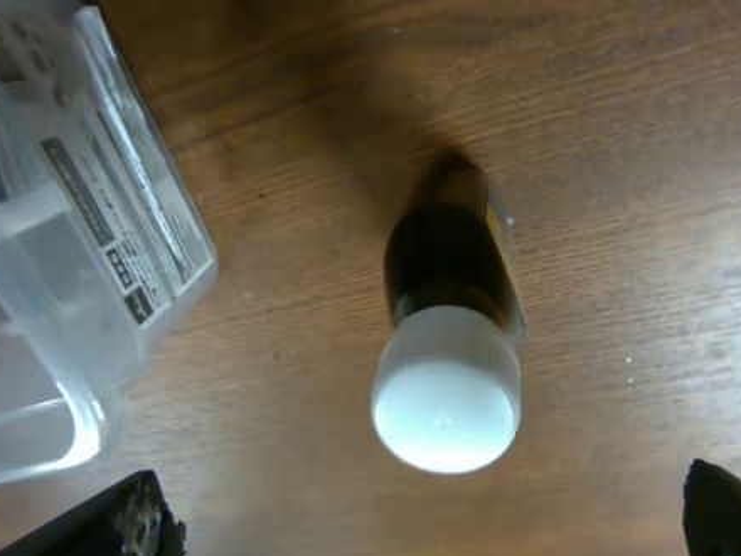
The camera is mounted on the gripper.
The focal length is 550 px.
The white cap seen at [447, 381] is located 2 centimetres from the end effector's fingertips.
